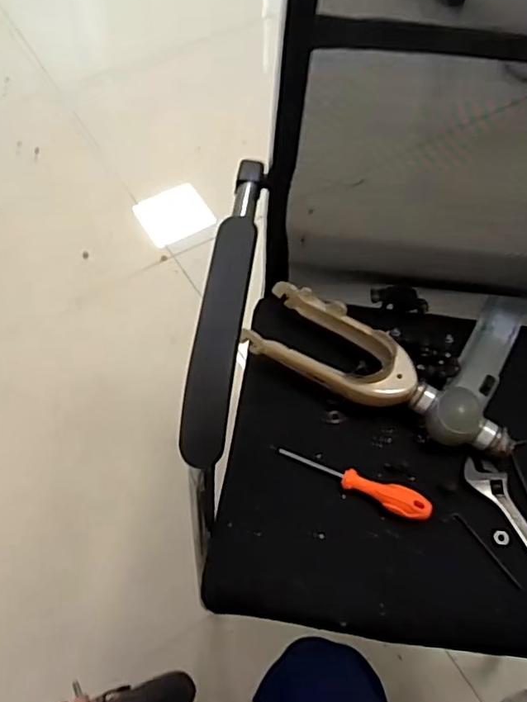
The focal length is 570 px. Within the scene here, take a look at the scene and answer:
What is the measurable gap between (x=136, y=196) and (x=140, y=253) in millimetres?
185

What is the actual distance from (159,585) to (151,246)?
0.83m

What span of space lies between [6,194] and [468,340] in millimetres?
1329

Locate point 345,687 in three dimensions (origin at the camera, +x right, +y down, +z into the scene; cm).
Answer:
(8.6, 35.1, 57.9)

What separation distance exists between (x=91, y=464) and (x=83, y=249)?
58.4cm

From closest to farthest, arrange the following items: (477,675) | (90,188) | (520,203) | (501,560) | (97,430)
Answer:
(501,560) → (477,675) → (97,430) → (90,188) → (520,203)

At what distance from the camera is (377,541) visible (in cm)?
64.3

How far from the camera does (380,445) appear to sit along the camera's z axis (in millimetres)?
715

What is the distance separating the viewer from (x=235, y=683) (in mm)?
948

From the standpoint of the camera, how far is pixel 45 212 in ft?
5.05

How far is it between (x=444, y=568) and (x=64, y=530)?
2.619 ft

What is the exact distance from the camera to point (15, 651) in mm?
1012

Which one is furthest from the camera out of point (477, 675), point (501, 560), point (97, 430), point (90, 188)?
point (90, 188)

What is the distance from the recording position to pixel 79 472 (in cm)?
119.6

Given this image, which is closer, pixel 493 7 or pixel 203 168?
pixel 203 168

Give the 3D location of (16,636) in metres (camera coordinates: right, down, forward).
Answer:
(-0.459, 0.529, 1.027)

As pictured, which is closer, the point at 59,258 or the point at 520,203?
the point at 59,258

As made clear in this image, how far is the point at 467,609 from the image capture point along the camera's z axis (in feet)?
2.04

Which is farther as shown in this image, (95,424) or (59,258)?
(59,258)

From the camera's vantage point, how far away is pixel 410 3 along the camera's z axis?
2.26 meters

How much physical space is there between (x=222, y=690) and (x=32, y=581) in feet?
1.40

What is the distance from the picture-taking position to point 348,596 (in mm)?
627

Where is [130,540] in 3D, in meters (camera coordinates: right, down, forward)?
(-0.268, 0.381, 1.121)
